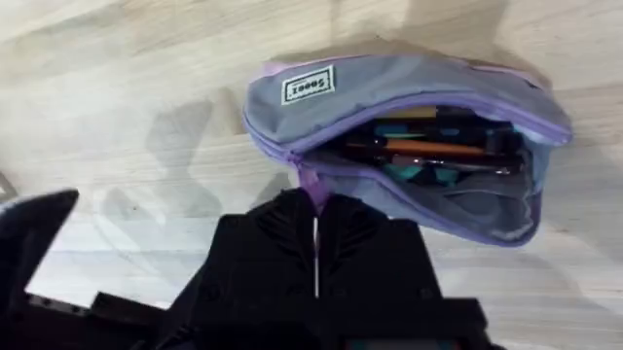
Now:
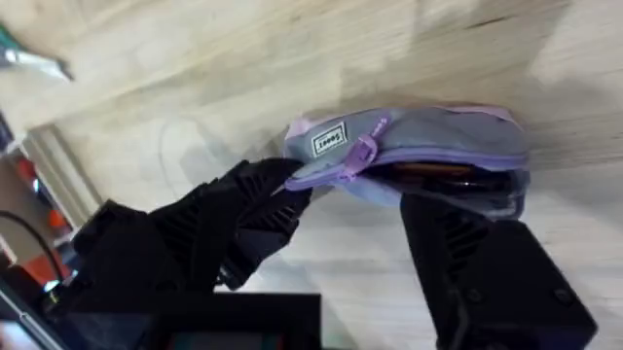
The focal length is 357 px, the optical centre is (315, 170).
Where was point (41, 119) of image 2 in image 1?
out of view
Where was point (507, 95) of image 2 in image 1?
[546, 49]
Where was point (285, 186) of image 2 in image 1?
moved
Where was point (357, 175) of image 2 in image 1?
moved
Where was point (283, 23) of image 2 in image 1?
out of view
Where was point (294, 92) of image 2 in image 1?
[267, 38]
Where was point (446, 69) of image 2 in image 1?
[473, 12]
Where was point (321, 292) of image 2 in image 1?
hidden
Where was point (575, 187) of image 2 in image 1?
[608, 164]
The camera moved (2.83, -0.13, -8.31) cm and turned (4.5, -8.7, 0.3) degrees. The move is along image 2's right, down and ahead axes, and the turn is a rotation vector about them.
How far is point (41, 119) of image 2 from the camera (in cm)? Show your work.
Same point in image 1: out of view, so can't triangulate
Estimated depth: about 61.2 cm
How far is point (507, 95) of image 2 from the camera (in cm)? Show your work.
Same point in image 1: (546, 49)
Lens distortion: small
Corrected for the turn = (546, 49) rotated by (-4.5, 8.7, -0.3) degrees = (624, 66)
Disparity in x = 624 - 507 = 117 px
Pixels from centre = 624 - 315 = 309 px
Depth = (focal length * move right - pixels from centre * move ahead) / disparity = (357 * 2.83 - 309 * (-8.31)) / 117 = (1010.31 - (-2567.79)) / 117 = 3578.1 / 117 = 30.6 cm
